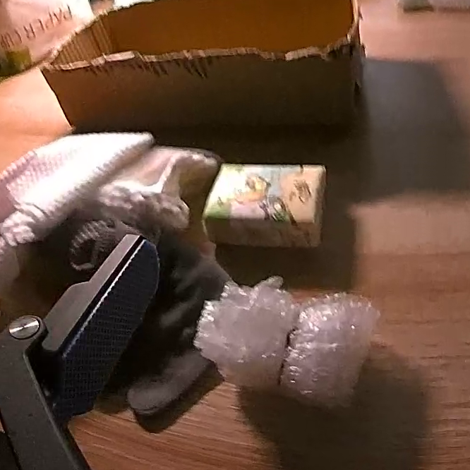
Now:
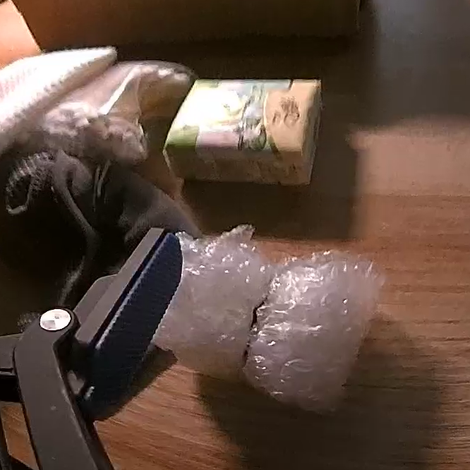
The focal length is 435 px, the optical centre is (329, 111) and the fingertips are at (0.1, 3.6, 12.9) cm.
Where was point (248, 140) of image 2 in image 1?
[272, 214]
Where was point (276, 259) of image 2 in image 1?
[301, 299]
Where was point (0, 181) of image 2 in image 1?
[62, 242]
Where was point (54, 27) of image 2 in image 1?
[86, 108]
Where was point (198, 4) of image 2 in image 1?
[220, 98]
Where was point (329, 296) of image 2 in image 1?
[341, 323]
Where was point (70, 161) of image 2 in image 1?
[127, 229]
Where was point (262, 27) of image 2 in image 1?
[274, 118]
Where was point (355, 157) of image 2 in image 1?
[353, 224]
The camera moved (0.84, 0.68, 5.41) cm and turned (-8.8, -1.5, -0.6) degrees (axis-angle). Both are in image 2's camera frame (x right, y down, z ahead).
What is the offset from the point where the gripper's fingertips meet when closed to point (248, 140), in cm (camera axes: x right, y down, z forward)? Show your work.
In image 1: (272, 214)
Lens distortion: small
With the camera's turn undone = (272, 214) rotated by (8.8, 1.5, 0.6) degrees = (284, 145)
Shift in x = 284 - 248 = 36 px
Pixels from centre = 284 - 329 = -45 px
Depth = (focal length · move right - pixels from centre · move ahead) / shift = (435 · 0.84 - (-45) · 5.41) / 36 = (365.4 - (-243.45)) / 36 = 608.85 / 36 = 16.9 cm
Right of the camera = (x - centre x) · depth / focal length = (248 - 329) · 16.9 / 435 = -3.1 cm
Down from the camera = (y - centre y) · depth / focal length = (140 - 111) · 16.9 / 435 = 1.1 cm
From the fingertips = (right, down, depth) - fingertips = (-3.1, 1.1, 16.9) - (0.1, 3.6, 12.9) = (-3.2, -2.5, 4.0) cm
Between the fingers? no
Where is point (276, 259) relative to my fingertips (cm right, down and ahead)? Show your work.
In image 1: (301, 299)
Lens distortion: too large to triangulate
Depth ≈ 16.2 cm
Right of the camera ≈ -2.1 cm
Down from the camera ≈ 5.8 cm
From the fingertips = (right, down, depth) - fingertips = (-2.1, 5.8, 16.2) - (0.1, 3.6, 12.9) = (-2.2, 2.2, 3.3) cm
Between the fingers? no
